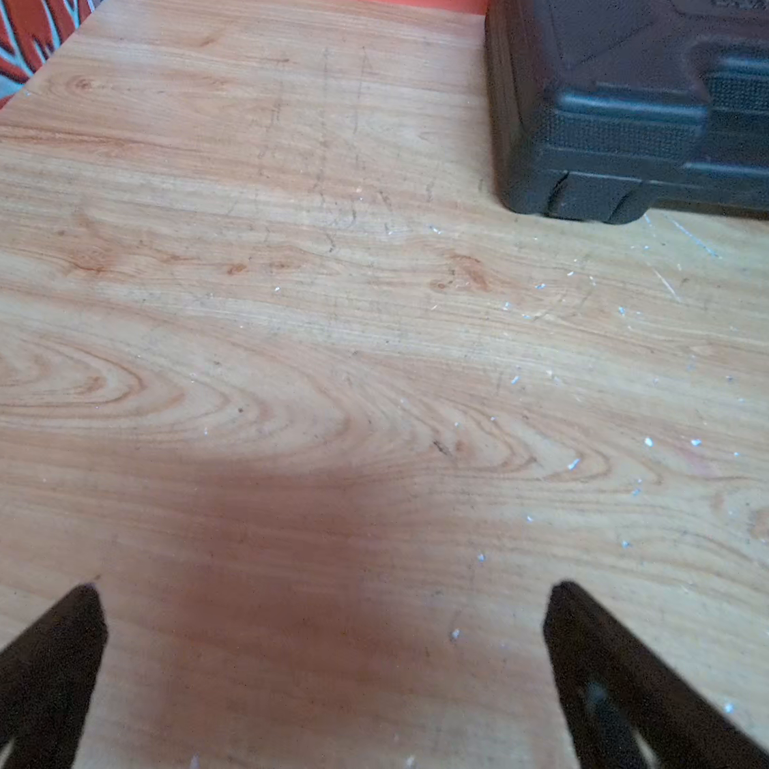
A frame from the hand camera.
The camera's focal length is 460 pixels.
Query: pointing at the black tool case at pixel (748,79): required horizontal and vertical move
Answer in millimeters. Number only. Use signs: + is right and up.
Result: (194, 95)
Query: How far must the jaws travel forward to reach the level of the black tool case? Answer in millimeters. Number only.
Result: 175
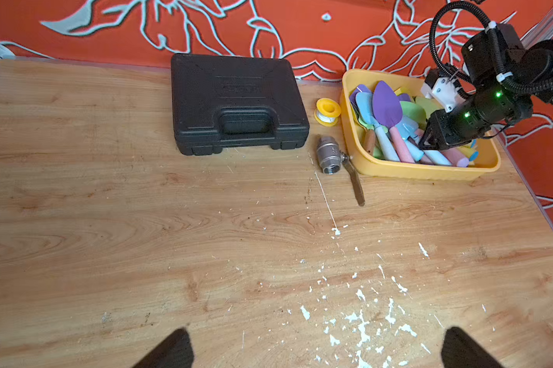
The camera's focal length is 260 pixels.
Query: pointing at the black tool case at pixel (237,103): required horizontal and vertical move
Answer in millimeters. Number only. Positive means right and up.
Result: (-139, 12)
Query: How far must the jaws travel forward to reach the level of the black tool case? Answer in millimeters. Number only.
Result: 423
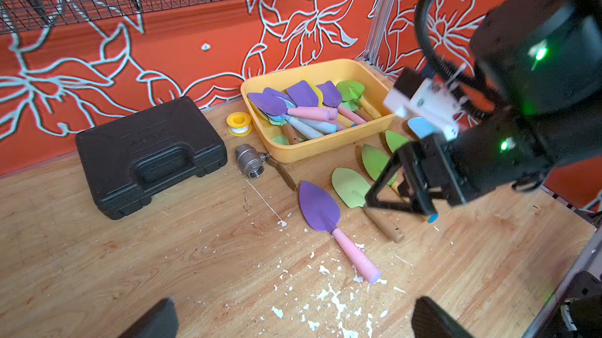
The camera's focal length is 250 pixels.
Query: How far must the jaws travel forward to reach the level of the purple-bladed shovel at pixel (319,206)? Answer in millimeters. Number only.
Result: 339
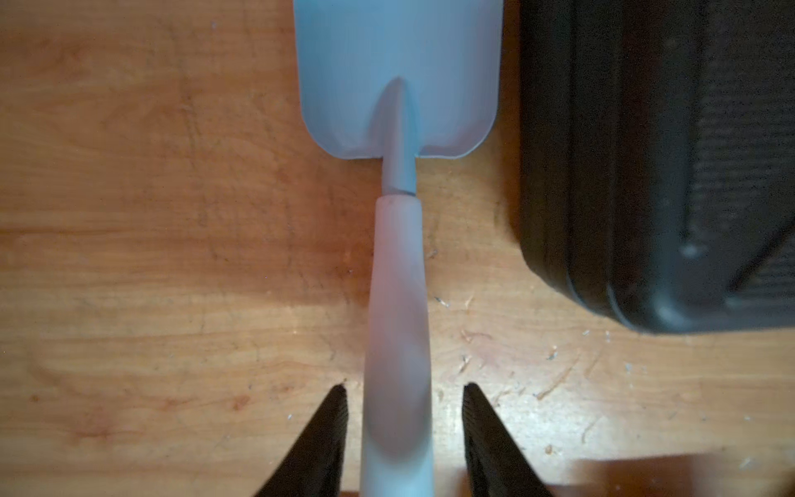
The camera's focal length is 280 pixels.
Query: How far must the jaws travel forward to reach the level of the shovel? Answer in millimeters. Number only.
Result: 61
